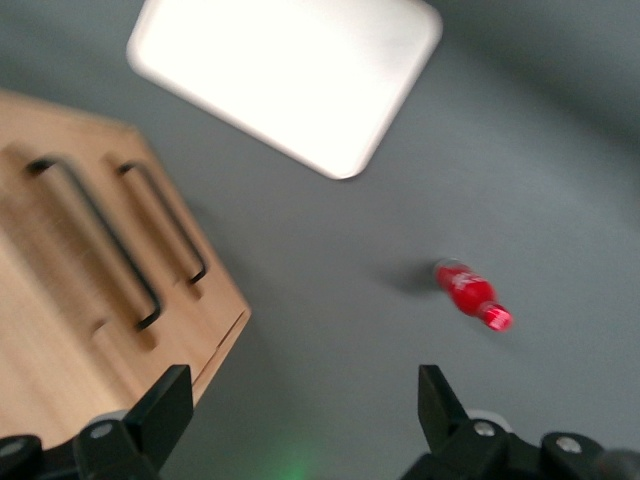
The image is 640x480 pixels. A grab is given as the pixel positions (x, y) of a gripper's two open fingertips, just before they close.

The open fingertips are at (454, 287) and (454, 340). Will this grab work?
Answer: No

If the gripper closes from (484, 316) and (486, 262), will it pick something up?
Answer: No

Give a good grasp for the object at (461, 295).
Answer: [[468, 323], [504, 293]]

